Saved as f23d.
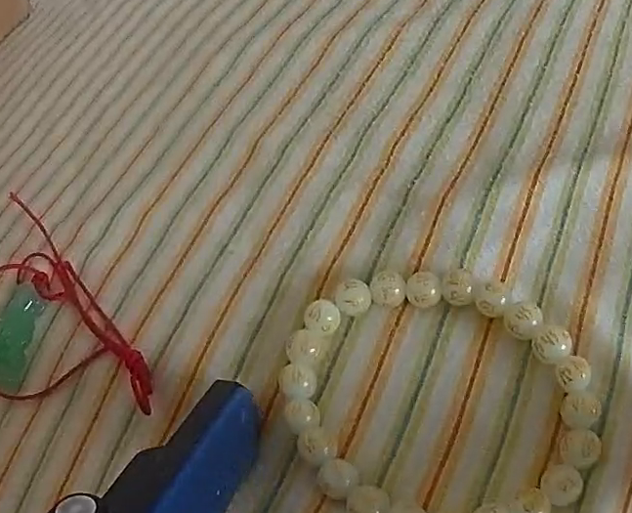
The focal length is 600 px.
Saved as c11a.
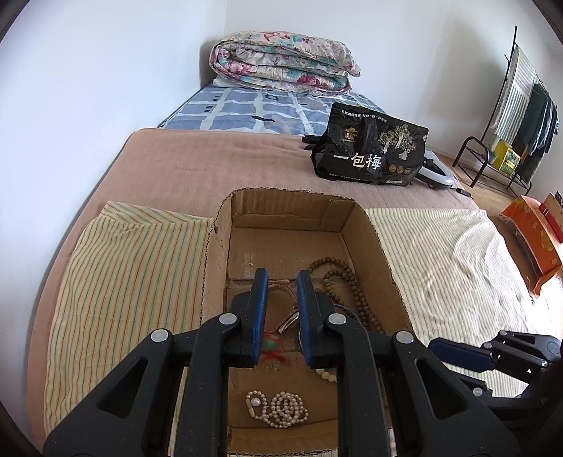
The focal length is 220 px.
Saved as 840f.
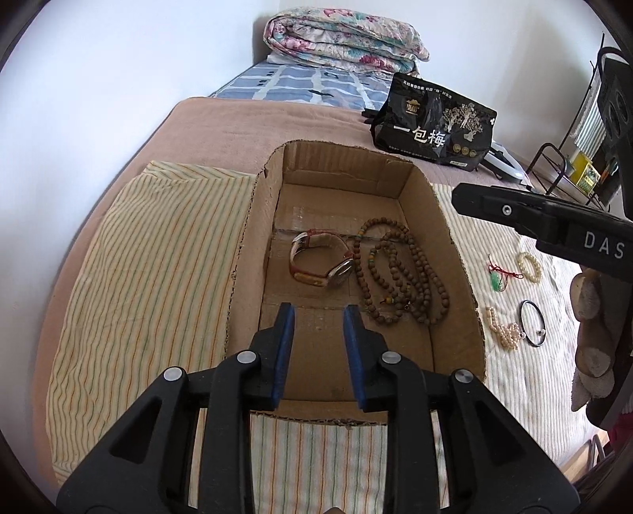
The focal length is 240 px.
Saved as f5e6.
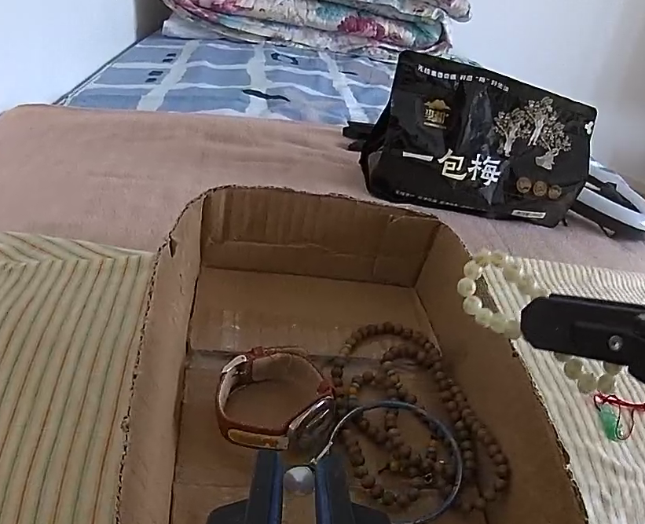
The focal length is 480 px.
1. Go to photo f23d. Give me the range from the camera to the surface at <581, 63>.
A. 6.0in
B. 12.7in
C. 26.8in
A. 6.0in
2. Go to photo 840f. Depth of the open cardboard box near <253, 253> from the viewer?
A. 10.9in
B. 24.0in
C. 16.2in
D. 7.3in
D. 7.3in
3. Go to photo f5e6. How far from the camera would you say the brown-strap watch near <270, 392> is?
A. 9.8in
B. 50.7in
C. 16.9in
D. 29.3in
A. 9.8in
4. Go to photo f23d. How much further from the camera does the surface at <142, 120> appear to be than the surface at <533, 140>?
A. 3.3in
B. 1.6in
B. 1.6in
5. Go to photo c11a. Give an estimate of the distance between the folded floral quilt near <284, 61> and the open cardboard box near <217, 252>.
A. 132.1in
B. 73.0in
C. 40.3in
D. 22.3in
C. 40.3in
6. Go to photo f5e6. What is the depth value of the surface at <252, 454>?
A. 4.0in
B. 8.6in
B. 8.6in
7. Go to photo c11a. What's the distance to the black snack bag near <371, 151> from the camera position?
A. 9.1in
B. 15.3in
B. 15.3in
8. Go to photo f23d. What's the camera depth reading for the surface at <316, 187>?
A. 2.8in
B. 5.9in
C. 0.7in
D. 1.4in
B. 5.9in
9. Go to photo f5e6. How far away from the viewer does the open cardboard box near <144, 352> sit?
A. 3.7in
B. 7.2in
B. 7.2in
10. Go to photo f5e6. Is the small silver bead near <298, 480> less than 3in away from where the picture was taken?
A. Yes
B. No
B. No
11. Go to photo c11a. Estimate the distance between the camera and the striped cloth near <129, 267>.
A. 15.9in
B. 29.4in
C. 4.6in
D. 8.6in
D. 8.6in
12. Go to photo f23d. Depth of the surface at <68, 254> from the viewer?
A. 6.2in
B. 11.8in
A. 6.2in
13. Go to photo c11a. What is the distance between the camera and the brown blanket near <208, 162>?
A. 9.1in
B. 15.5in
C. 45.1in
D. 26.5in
B. 15.5in
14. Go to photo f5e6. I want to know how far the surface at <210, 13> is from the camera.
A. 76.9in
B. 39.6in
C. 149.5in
B. 39.6in
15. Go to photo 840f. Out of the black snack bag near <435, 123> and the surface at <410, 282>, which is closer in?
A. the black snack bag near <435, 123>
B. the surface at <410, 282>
B. the surface at <410, 282>
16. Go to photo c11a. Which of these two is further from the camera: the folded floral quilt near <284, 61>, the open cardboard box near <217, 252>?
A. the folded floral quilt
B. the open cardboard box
A. the folded floral quilt
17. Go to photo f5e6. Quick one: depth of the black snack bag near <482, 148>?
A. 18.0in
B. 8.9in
A. 18.0in
